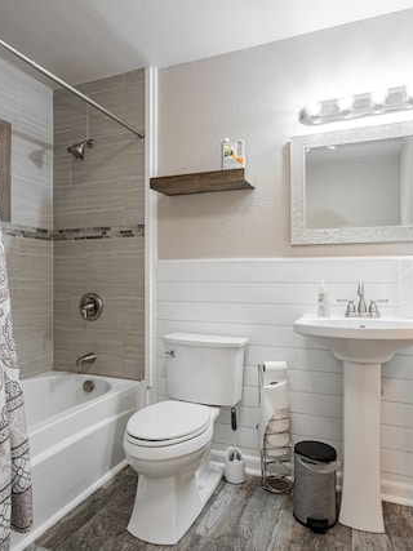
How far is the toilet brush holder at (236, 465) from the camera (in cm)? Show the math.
Edge pixels: (234, 446), (234, 484)
Real size ≈ 19.2 cm
Size in pixels = 484 − 446 = 38 px
Focal length ≈ 370 px
Distance from the camera = focal length × real size / size in pixels = 370 × 19.2 / 38 = 186.9 cm
